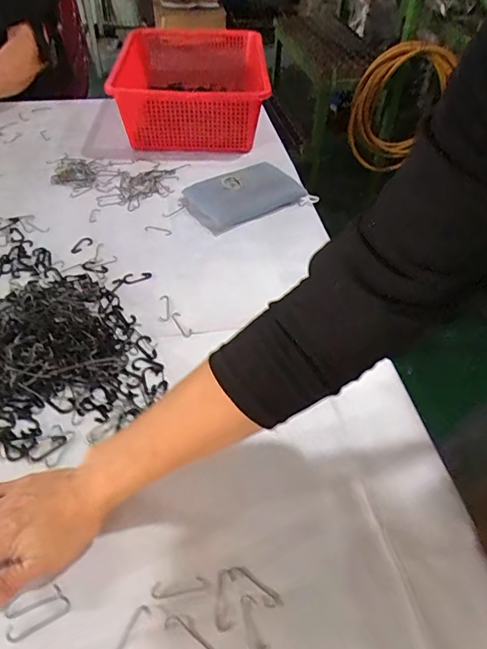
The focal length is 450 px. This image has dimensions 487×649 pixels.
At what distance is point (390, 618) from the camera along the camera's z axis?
0.35 meters

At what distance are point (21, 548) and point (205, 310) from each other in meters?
0.31

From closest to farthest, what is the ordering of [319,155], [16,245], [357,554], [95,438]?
[357,554] → [95,438] → [16,245] → [319,155]

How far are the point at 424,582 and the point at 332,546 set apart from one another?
0.248ft

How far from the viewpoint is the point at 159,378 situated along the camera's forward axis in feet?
1.59

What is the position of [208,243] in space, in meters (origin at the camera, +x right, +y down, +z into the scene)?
(-0.049, -0.115, 0.640)

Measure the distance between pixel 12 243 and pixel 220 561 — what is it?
506mm

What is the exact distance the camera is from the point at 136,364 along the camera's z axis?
498mm

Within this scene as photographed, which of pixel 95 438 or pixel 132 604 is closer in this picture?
pixel 132 604

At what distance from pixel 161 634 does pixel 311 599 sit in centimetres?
11.5

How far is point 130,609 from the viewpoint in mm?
342

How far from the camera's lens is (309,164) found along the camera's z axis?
1.64m

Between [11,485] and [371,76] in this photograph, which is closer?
[11,485]

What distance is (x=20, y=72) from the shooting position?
0.87 metres

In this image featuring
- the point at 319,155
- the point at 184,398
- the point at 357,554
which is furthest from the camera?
the point at 319,155

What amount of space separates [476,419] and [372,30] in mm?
2167

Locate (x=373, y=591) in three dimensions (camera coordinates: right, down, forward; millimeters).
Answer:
(102, 210, 359)

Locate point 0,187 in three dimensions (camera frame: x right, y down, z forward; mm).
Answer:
(-389, -220, 727)

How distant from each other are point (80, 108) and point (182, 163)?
0.31 metres

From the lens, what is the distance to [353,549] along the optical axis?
1.242ft

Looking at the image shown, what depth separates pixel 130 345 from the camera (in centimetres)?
51.7

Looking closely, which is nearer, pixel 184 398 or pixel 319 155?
pixel 184 398

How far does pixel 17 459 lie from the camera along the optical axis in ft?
1.38
